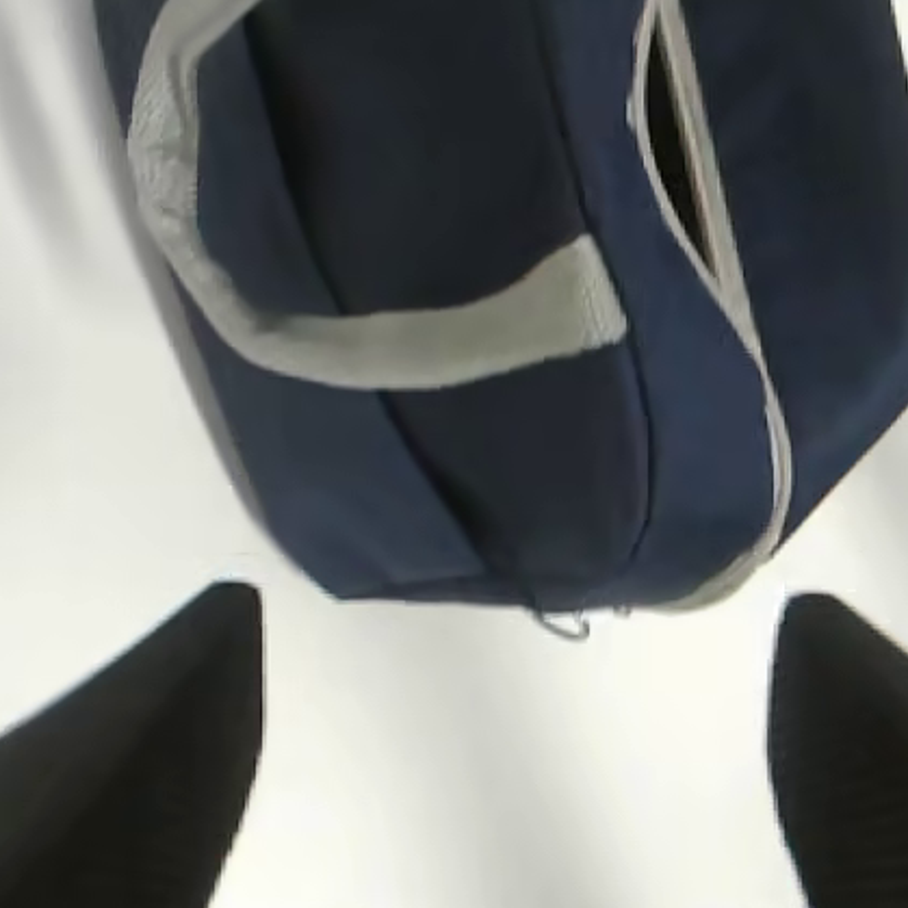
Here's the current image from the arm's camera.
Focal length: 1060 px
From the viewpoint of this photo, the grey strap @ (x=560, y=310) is two hundred ten millimetres away.
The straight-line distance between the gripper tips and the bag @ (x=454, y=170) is one hundred thirty-seven millimetres.
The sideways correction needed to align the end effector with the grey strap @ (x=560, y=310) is seven millimetres right.
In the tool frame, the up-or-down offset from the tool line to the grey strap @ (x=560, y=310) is seventeen millimetres up.
